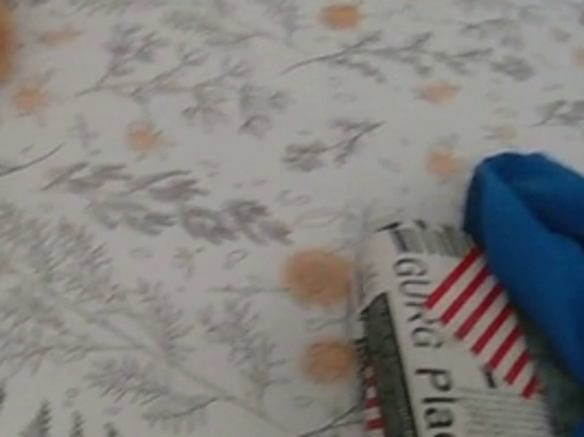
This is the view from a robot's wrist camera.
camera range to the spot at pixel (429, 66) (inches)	18
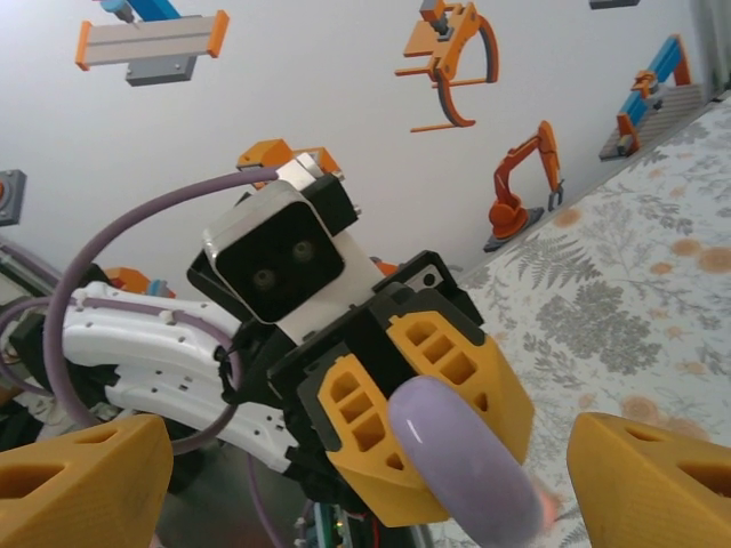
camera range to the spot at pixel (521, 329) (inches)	23
